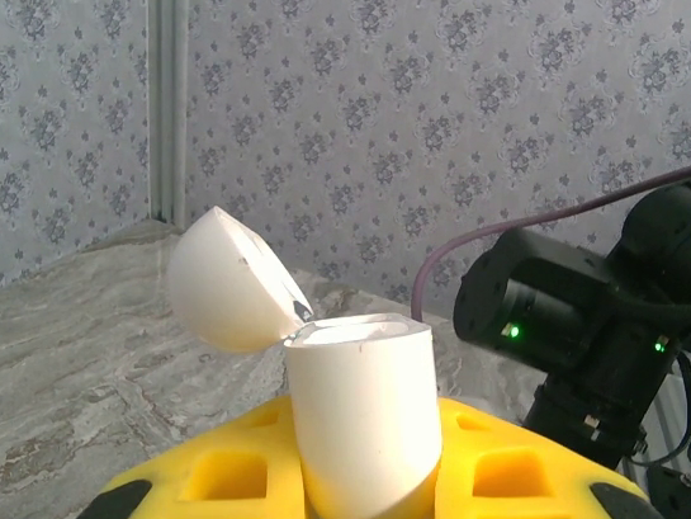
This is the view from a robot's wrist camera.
What's the front-to-back distance from pixel (607, 404) to pixel (282, 111), relative to the camera? Roughly is fine. Spell it out.
Forty-six centimetres.
quick q: pixel (416, 180) farther from cam than pixel (128, 322)? Reply YES or NO.
YES.
Distance between pixel (360, 386) and pixel (128, 322) please
Roughly is fine. Spell it out.
Fifty-six centimetres.
